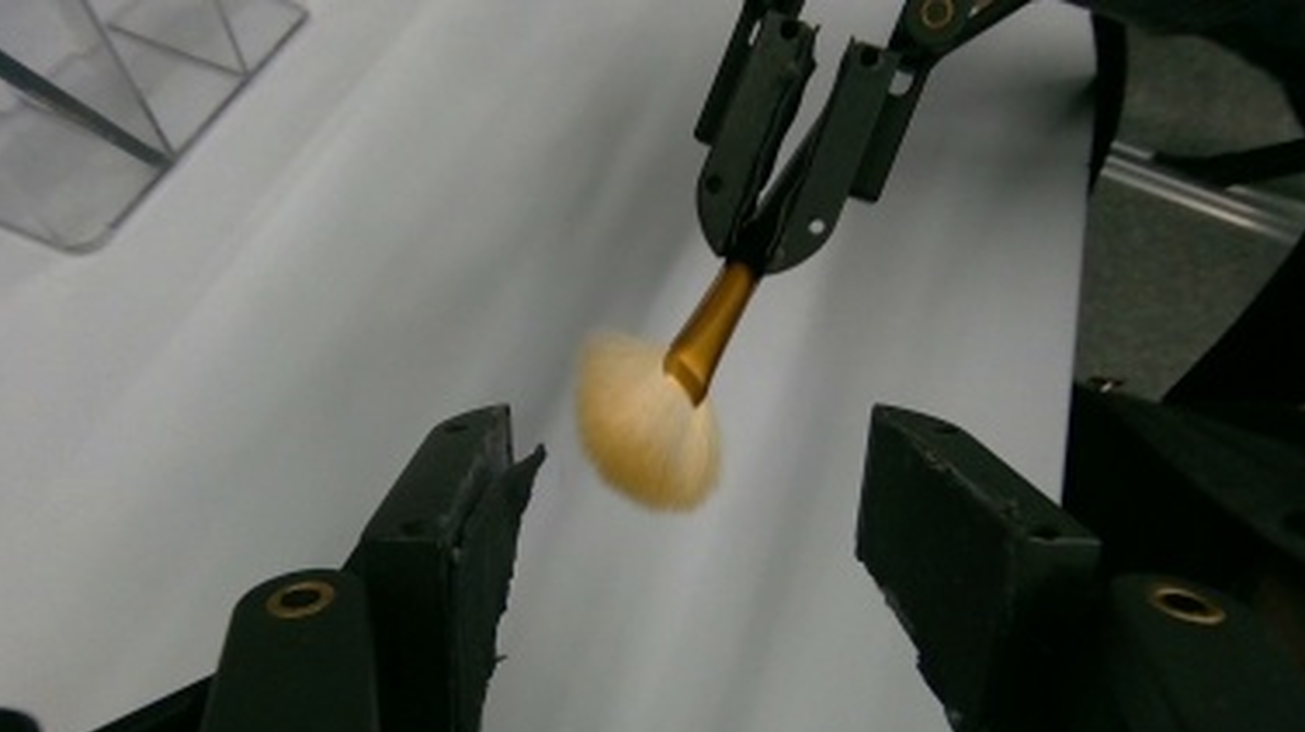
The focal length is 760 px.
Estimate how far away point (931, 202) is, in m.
0.27
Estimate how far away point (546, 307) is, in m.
0.23
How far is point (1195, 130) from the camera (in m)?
1.18
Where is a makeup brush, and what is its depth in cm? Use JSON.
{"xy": [647, 421], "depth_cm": 10.3}
